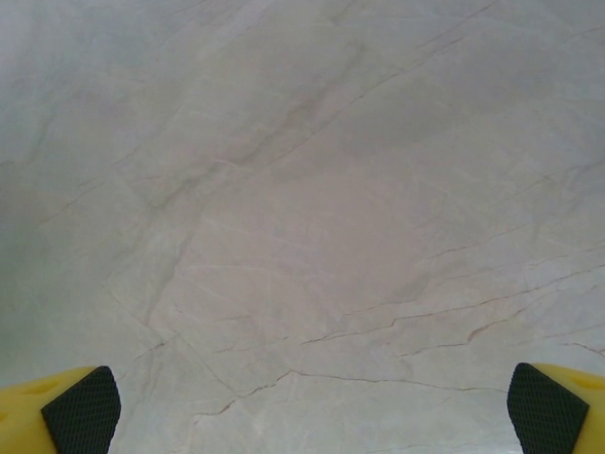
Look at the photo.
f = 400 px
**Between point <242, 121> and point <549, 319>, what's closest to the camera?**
point <549, 319>

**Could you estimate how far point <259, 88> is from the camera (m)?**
0.225 m

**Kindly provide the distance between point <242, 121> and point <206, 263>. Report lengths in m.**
0.083 m

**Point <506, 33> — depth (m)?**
0.183 m

